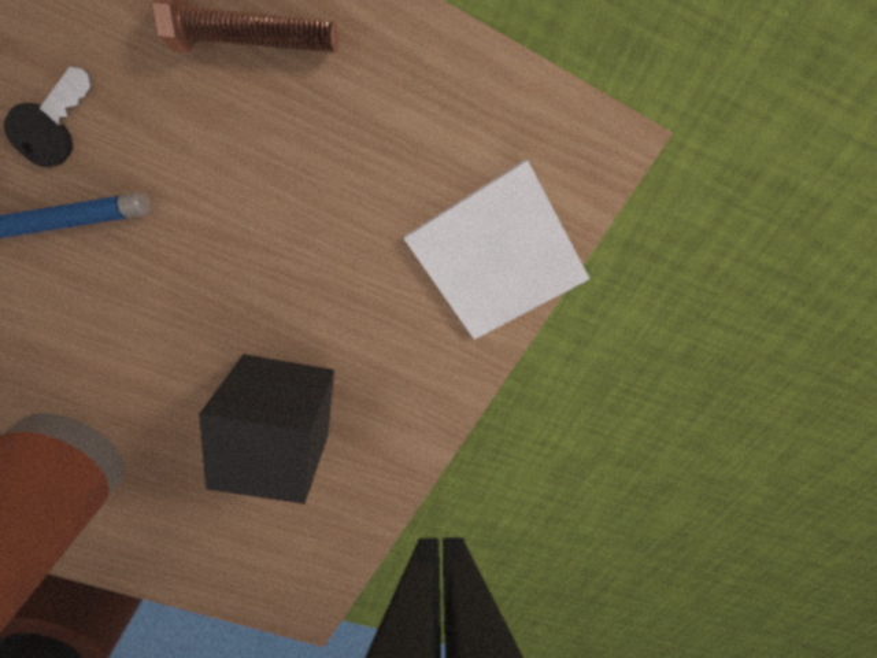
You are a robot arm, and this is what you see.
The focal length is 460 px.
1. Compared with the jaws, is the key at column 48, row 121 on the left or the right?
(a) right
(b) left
b
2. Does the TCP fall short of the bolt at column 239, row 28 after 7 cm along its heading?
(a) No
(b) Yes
b
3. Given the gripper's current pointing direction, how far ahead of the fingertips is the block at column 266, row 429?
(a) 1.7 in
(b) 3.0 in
b
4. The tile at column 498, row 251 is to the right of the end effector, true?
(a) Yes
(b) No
a
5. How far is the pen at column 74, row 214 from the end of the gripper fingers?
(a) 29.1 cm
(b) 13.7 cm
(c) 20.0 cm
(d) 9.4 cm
c
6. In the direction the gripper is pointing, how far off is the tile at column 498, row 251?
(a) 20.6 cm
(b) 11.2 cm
b
